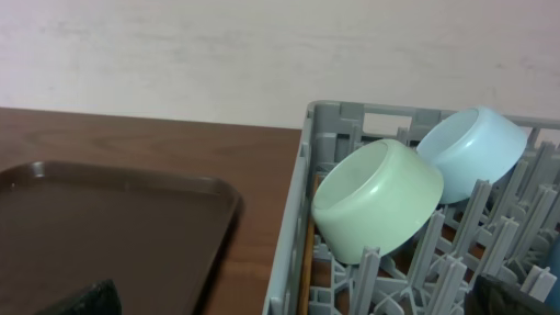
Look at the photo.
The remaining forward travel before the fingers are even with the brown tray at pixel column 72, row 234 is 22.8 cm.
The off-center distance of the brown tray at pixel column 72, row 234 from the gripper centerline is 21.8 cm to the left.
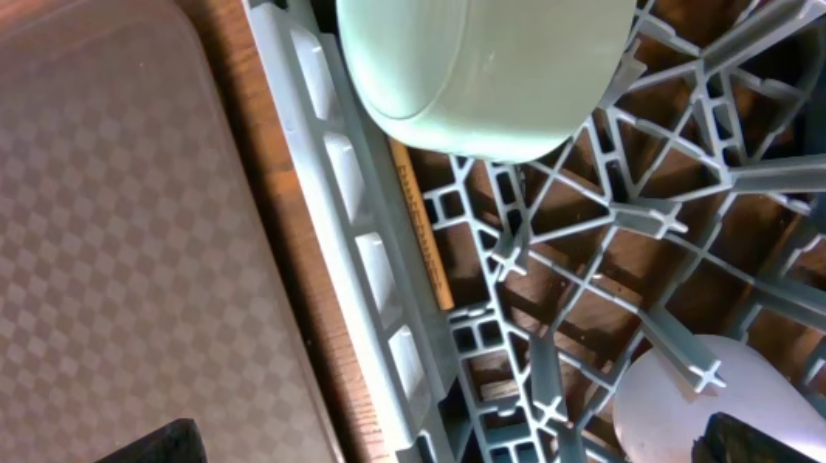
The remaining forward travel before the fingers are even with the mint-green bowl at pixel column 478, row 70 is 8.6 cm.
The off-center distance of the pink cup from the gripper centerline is 8.5 cm to the right.
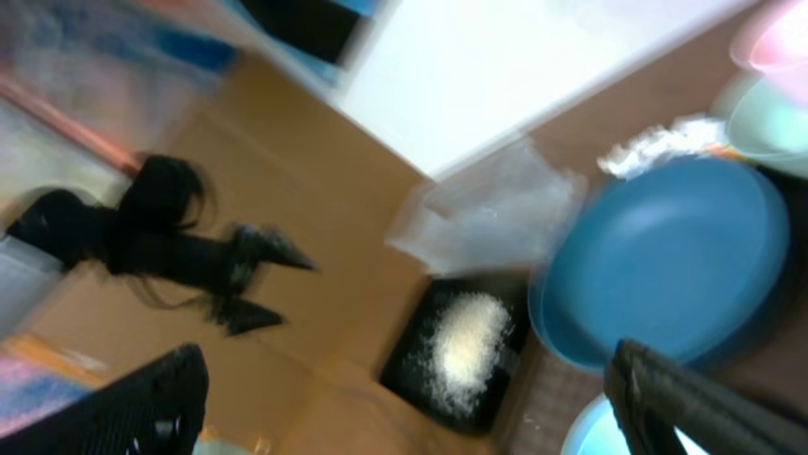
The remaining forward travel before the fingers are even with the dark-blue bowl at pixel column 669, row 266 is 22.6 cm.
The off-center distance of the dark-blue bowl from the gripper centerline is 22.4 cm to the right.
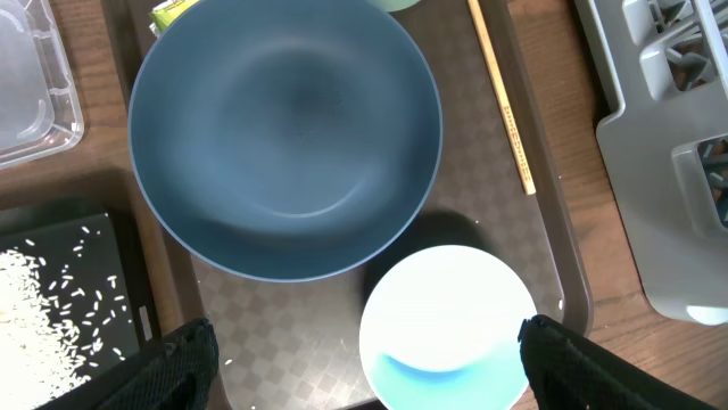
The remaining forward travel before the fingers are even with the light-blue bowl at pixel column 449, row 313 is 14.6 cm.
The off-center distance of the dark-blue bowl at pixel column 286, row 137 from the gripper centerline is 6.2 cm to the left.
